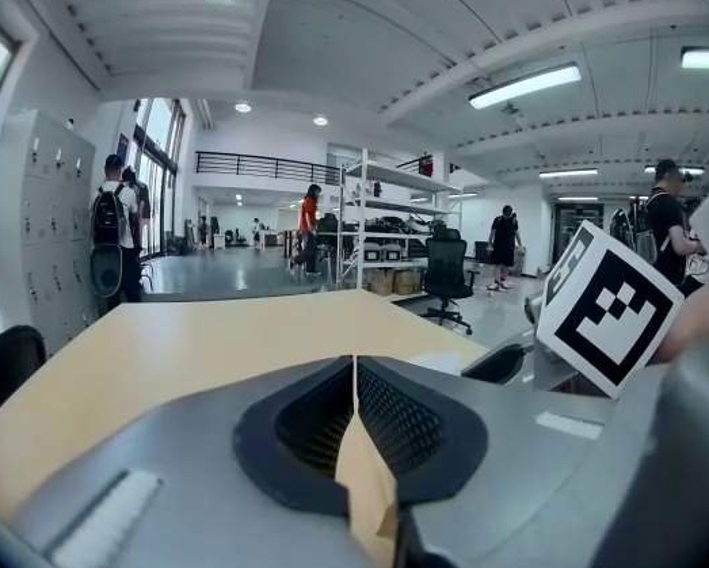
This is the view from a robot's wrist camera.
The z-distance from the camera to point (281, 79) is 156 centimetres.
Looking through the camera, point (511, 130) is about 221 centimetres away.
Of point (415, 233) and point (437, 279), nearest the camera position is point (437, 279).
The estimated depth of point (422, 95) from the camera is 172 centimetres.
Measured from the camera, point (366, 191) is 213 centimetres away.
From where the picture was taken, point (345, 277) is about 274 centimetres away.
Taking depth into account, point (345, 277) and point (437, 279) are 118 centimetres apart.
